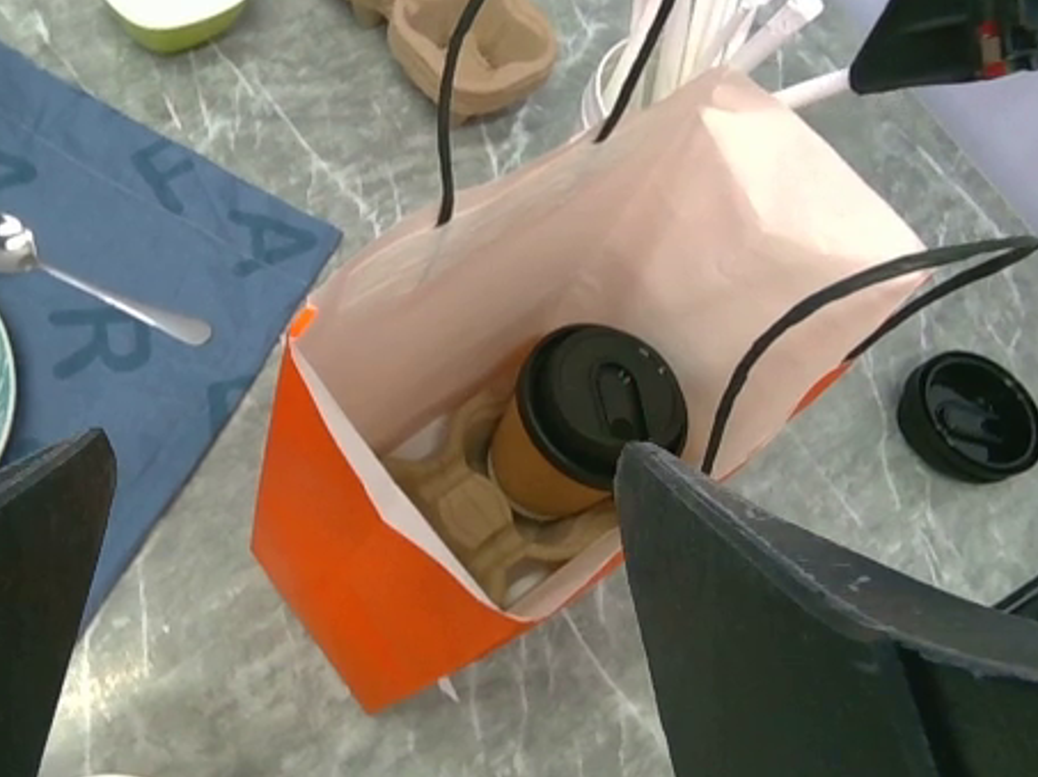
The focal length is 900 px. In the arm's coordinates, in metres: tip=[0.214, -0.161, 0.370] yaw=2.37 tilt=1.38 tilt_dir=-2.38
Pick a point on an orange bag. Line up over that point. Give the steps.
Orange bag: at (704, 230)
Going straight down, the gripper lands at: (251, 711)
Error right in the picture ≈ 0.172 m
Error up in the picture ≈ 0.181 m
Picture right, in the arm's axes = (cos(yaw), sin(yaw)) = (cos(2.37), sin(2.37)) = (-0.717, 0.697)
Picture up, in the arm's axes = (-sin(yaw), cos(yaw)) = (-0.697, -0.717)
Move = error right * picture right + error up * picture up = 0.172 * (-0.717, 0.697) + 0.181 * (-0.697, -0.717) = (-0.249, -0.010) m
Goal = tip + move = (0.214, -0.161) + (-0.249, -0.010) = (-0.035, -0.171) m
Distance to move = sqrt((-0.249)^2 + (-0.010)^2) = 0.249 m
Lined up before moving (within 0.02 m)? 0.249 >= 0.02, so no
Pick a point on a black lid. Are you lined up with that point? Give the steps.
Black lid: at (596, 390)
Going straight down, the gripper lands at: (251, 711)
Error right in the picture ≈ 0.145 m
Error up in the picture ≈ 0.133 m
Picture right, in the arm's axes = (cos(yaw), sin(yaw)) = (cos(2.37), sin(2.37)) = (-0.717, 0.697)
Picture up, in the arm's axes = (-sin(yaw), cos(yaw)) = (-0.697, -0.717)
Move = error right * picture right + error up * picture up = 0.145 * (-0.717, 0.697) + 0.133 * (-0.697, -0.717) = (-0.197, 0.006) m
Goal = tip + move = (0.214, -0.161) + (-0.197, 0.006) = (0.017, -0.155) m
Distance to move = sqrt((-0.197)^2 + 0.006^2) = 0.197 m
Lined up (within 0.02 m)? 0.197 >= 0.02, so no
